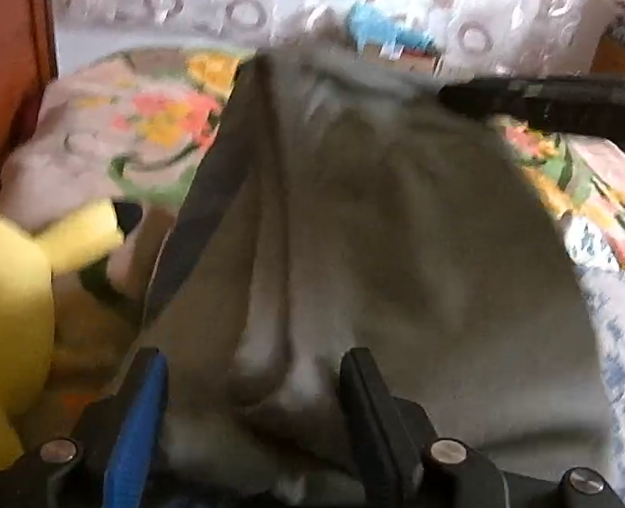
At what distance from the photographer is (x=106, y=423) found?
0.272 feet

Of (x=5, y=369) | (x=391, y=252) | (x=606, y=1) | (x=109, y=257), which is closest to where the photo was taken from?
(x=391, y=252)

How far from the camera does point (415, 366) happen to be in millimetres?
130

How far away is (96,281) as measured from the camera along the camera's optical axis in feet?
1.58

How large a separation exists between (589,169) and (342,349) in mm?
1255

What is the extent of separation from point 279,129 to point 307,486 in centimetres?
13.2

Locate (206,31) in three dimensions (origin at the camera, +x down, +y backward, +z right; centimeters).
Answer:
(-89.0, -174.2, -40.4)

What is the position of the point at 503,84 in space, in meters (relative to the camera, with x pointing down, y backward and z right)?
(-0.082, -0.215, 0.096)

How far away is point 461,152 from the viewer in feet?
0.66

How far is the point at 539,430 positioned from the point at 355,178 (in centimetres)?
10.9

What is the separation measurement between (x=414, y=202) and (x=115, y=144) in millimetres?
632

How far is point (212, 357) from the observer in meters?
0.13

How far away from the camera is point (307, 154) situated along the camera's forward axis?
18.2cm

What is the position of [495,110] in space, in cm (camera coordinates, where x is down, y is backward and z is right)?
(-7.0, -21.9, 9.2)

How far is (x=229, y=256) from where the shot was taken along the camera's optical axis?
6.35 inches

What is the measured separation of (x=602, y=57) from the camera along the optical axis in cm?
176.1

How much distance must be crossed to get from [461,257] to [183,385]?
0.10 metres

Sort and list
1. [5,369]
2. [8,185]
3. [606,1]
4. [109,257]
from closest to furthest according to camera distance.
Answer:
[5,369], [109,257], [8,185], [606,1]

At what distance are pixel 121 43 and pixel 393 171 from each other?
195.6cm

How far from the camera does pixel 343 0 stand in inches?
66.52

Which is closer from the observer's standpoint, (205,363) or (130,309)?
(205,363)

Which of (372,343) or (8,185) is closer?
(372,343)

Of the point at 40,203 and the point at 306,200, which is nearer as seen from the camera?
the point at 306,200
